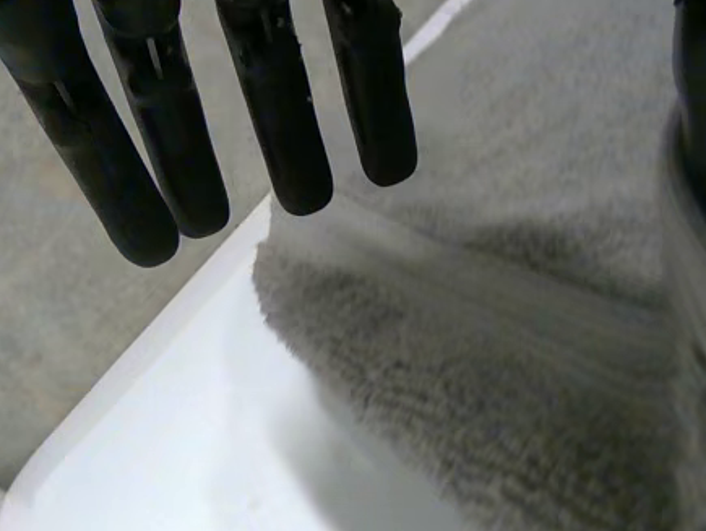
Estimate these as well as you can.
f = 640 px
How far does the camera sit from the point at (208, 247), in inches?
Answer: ~25.0 in
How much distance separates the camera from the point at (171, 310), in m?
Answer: ~0.593 m
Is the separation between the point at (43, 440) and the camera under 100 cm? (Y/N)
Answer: Y
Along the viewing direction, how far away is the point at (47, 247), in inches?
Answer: ~23.1 in
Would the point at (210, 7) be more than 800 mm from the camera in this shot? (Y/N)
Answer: N
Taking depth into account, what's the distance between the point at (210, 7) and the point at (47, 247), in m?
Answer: ~0.271 m
